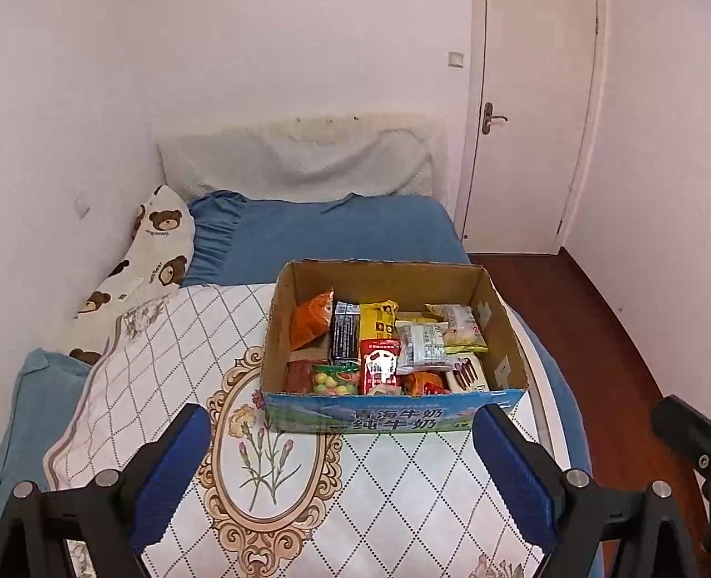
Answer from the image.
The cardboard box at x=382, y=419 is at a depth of 38.6 cm.
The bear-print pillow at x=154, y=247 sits 122.1 cm from the camera.
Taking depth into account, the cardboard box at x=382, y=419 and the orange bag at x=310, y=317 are 18.4 cm apart.
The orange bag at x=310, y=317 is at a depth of 49.1 cm.
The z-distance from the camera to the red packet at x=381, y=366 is 45.6 cm.
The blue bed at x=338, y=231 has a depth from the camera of 144.7 cm.
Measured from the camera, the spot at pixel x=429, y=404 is 36.4 cm away.
